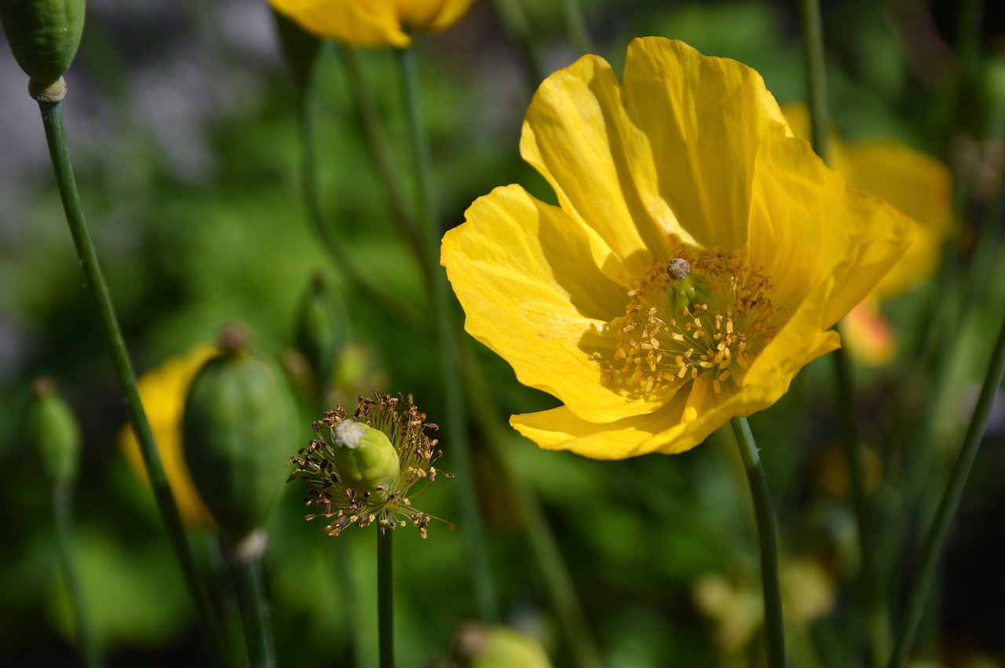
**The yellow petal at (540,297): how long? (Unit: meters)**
Roughly 0.035 m.

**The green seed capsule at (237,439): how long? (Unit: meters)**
Roughly 0.025 m.

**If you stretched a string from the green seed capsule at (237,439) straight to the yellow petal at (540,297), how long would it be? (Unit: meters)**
About 0.049 m apart.

